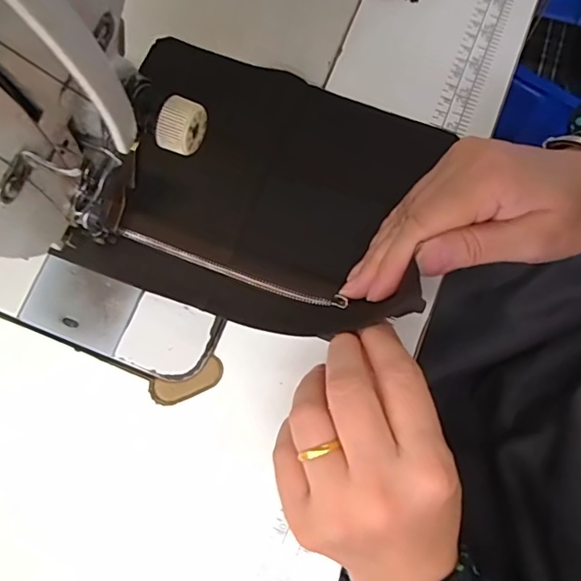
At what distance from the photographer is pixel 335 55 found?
33.4 cm

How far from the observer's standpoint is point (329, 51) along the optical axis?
1.094 ft

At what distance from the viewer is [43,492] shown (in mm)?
385

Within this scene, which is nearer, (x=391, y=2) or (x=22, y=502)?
(x=391, y=2)

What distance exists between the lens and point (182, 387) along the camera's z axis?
29.8cm

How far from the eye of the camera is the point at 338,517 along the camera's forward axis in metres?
0.215

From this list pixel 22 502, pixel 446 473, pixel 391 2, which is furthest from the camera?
pixel 22 502

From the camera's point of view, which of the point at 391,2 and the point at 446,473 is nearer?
the point at 446,473

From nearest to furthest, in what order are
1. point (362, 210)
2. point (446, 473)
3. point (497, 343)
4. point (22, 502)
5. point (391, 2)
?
point (446, 473) → point (362, 210) → point (391, 2) → point (22, 502) → point (497, 343)

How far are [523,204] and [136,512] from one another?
0.366 meters

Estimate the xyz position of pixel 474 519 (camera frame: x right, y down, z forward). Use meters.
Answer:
(0.163, 0.202, 0.454)

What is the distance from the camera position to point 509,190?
0.236m

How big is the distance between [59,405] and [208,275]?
194 millimetres

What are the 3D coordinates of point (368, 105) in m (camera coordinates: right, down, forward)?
(0.051, -0.120, 0.326)

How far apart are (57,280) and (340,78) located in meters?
0.220

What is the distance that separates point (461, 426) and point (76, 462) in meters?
0.339

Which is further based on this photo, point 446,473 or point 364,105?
point 364,105

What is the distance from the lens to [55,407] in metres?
0.402

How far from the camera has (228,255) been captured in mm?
306

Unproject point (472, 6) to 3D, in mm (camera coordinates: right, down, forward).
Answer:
(122, -191, 336)

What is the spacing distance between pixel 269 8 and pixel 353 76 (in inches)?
3.03

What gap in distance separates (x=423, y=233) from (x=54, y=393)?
315 mm

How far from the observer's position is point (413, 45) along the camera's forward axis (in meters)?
0.329
